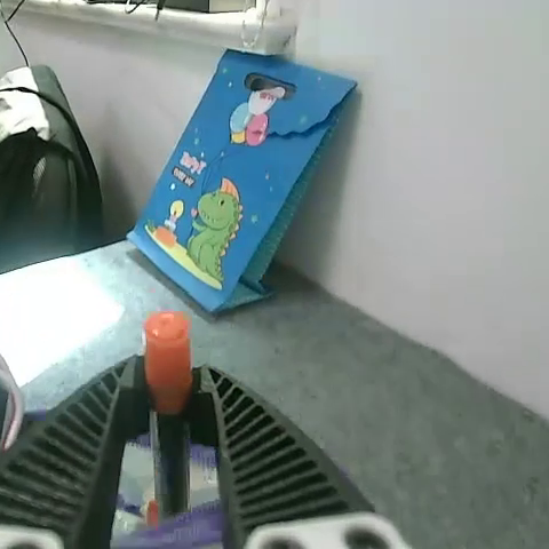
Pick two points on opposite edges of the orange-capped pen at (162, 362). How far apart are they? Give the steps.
Physical size ≈ 1.1 cm
Opposite edges: (144, 363), (190, 361)
Size in pixels = √((190 − 144)² + (363 − 361)²) = 46 px
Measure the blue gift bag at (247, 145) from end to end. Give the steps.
Physical size ≈ 26.7 cm
Opposite edges: (184, 292), (284, 60)
Size in pixels = √((284 − 184)² + (292 − 60)²) = 253 px
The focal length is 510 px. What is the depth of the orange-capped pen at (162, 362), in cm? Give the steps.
Distance from the camera = focal length × physical size ÷ size in pixels = 510 × 1.1 ÷ 46 = 12.2 cm
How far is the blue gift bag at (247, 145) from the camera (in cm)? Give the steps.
Distance from the camera = focal length × physical size ÷ size in pixels = 510 × 26.7 ÷ 253 = 53.8 cm
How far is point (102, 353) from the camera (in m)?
0.478
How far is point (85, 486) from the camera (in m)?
0.085
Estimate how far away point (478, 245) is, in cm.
43.6
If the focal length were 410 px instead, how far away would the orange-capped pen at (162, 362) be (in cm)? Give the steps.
Distance from the camera = focal length × physical size ÷ size in pixels = 410 × 1.1 ÷ 46 = 9.8 cm
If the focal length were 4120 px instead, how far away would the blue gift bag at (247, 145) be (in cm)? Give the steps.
Distance from the camera = focal length × physical size ÷ size in pixels = 4120 × 26.7 ÷ 253 = 434.8 cm
